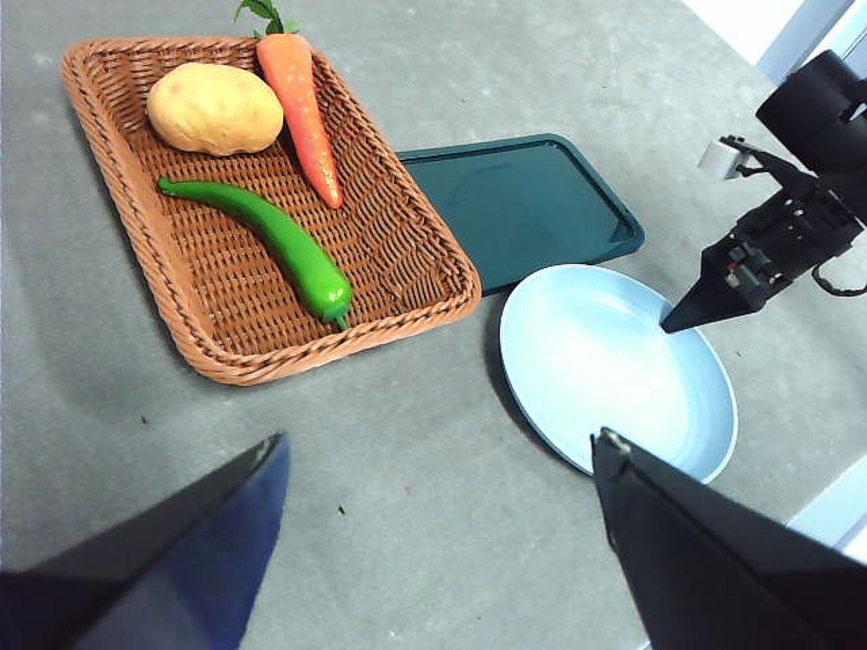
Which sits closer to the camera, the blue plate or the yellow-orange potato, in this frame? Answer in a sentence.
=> The nearer to the camera, of the blue plate and the yellow-orange potato, is the yellow-orange potato.
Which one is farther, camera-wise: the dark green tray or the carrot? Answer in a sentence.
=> Of the dark green tray and the carrot, the more remote from the camera is the dark green tray.
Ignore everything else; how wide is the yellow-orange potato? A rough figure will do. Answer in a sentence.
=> The yellow-orange potato is approximately 62 millimetres in width.
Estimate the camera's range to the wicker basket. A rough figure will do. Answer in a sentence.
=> The wicker basket has a depth from the camera of 439 millimetres.
